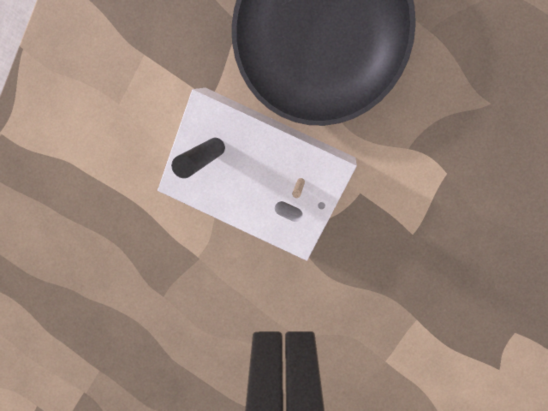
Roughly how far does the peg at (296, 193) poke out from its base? Roughly 3cm
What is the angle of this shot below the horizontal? Roughly 70°
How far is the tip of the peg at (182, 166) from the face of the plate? Roughly 6cm
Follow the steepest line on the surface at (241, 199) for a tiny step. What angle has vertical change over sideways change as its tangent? Roughly 0°
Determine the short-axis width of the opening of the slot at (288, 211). Roughly 1cm
